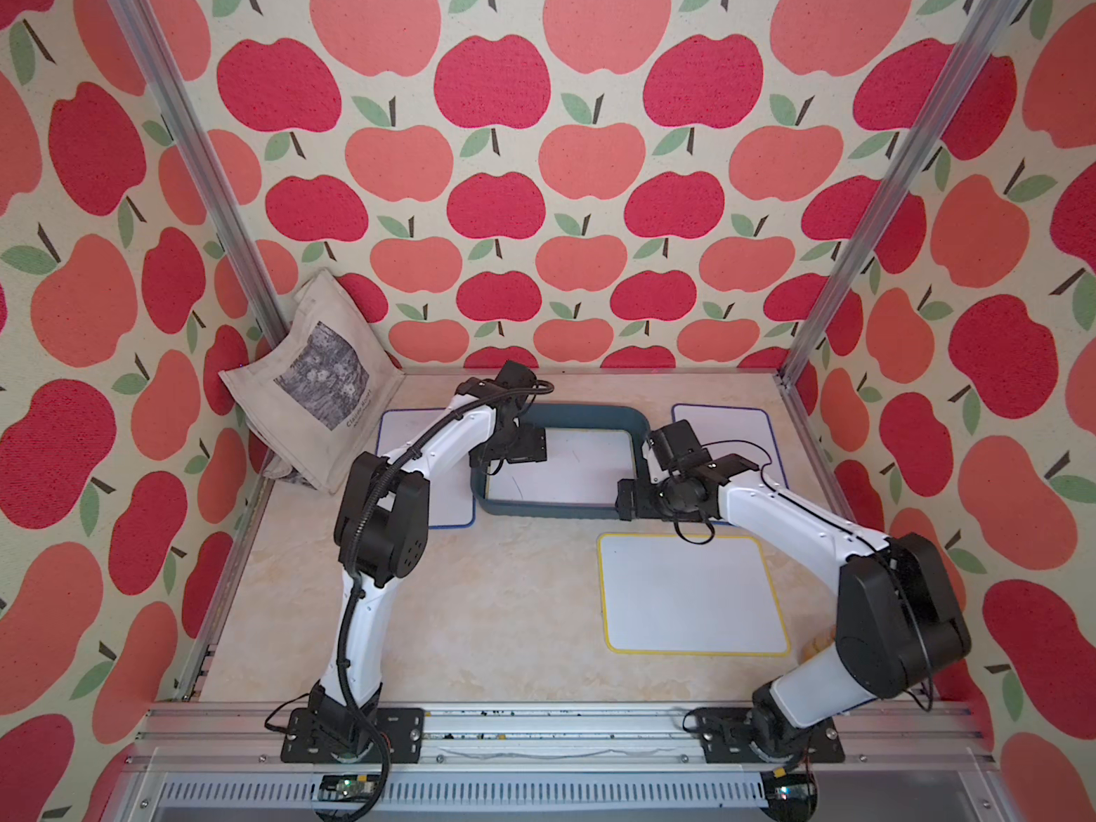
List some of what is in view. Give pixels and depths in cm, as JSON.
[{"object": "aluminium base rail", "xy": [516, 764], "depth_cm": 73.8}]
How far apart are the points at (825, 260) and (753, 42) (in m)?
0.45
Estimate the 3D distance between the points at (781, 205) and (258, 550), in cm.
116.7
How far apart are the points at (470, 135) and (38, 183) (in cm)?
59.5
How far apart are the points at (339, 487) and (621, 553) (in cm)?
56.4
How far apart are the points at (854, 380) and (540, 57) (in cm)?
83.9
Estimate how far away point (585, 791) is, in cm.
71.8
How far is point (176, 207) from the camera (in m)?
0.82
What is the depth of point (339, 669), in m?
0.63
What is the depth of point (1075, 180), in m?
0.63
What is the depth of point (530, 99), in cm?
84.5
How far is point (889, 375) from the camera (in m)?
0.95
